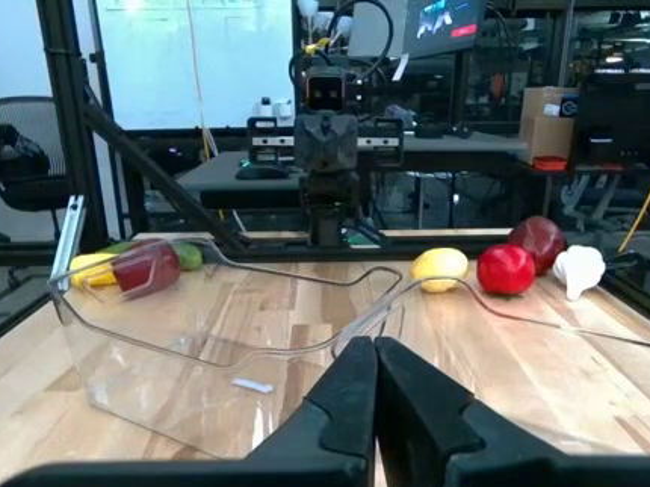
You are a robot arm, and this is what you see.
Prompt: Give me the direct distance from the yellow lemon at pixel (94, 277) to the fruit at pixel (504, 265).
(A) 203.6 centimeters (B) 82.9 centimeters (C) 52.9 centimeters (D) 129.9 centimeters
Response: (C)

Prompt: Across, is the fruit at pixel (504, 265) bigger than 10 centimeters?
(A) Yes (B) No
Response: (B)

